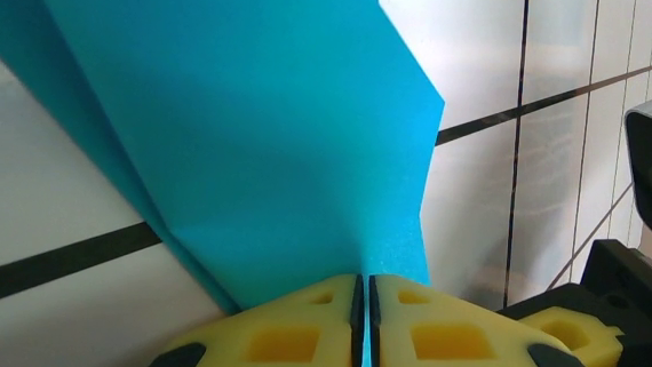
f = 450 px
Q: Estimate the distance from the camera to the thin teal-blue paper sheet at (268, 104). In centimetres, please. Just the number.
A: 7.2
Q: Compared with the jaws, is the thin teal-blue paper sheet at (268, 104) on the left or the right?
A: left
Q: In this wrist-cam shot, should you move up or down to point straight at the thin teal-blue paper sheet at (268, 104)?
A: up
